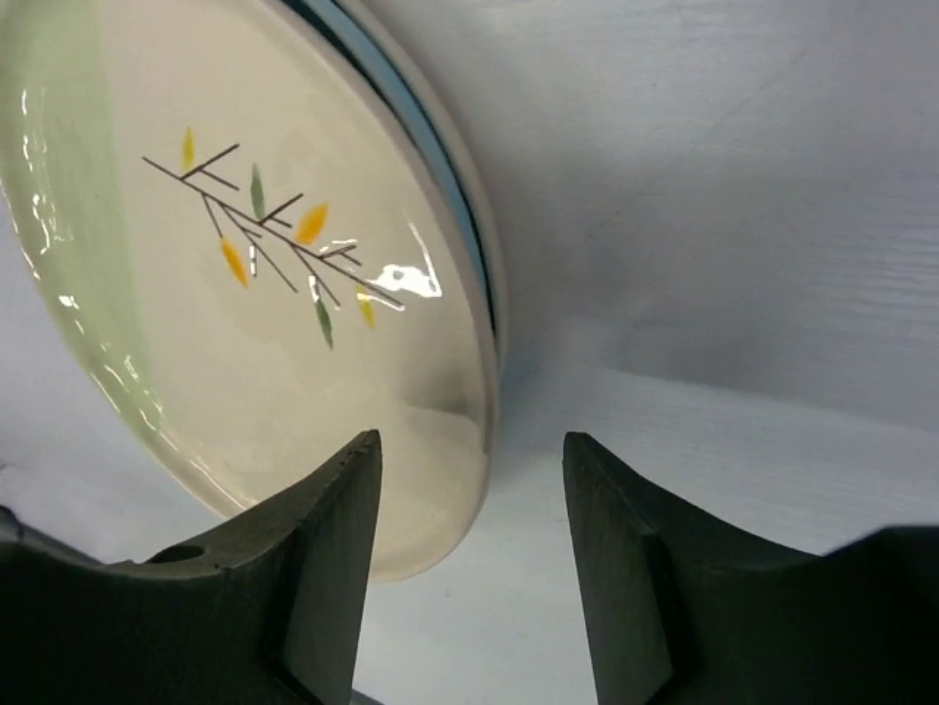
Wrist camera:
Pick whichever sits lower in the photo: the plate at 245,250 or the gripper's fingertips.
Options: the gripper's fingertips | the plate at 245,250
the gripper's fingertips
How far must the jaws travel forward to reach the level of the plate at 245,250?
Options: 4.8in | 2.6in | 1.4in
2.6in
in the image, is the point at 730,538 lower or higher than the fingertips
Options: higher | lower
lower
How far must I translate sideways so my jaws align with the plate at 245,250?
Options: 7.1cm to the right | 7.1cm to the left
7.1cm to the left
